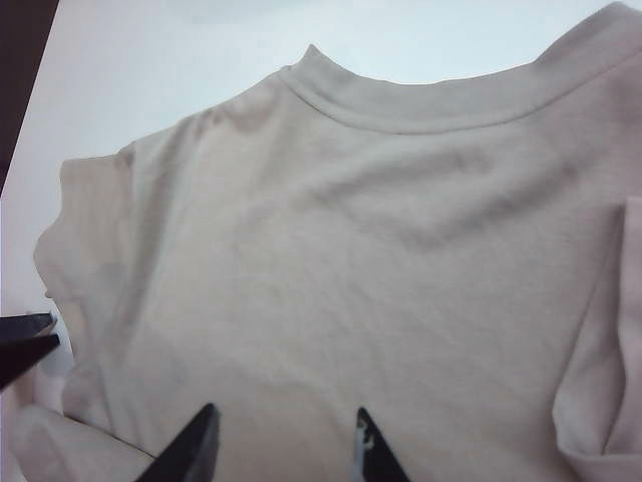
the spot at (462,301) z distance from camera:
20.2 centimeters
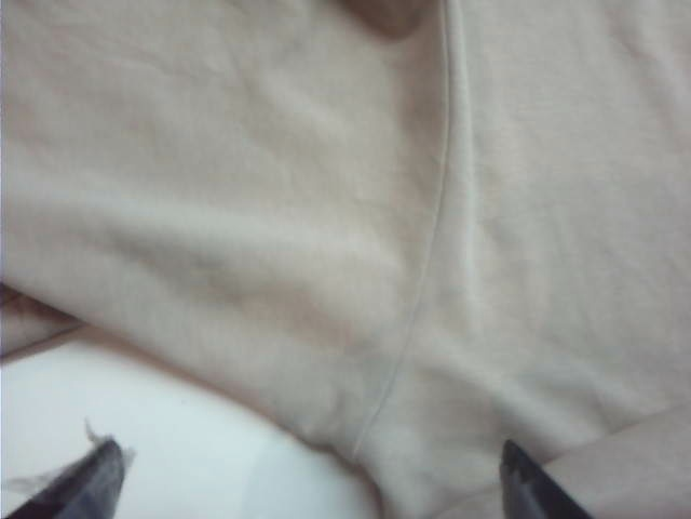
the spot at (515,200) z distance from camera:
19.5 centimeters
